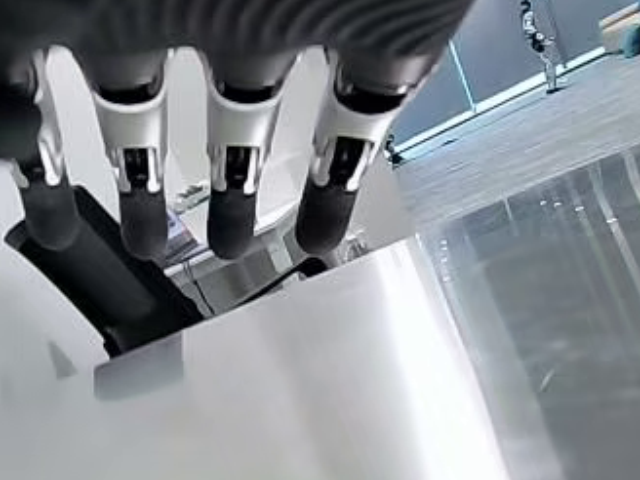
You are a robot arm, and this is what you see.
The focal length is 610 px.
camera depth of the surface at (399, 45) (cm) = 9
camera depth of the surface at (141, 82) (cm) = 14
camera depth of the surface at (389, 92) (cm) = 13
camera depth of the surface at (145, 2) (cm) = 7
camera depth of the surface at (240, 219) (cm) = 18
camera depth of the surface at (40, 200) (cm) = 15
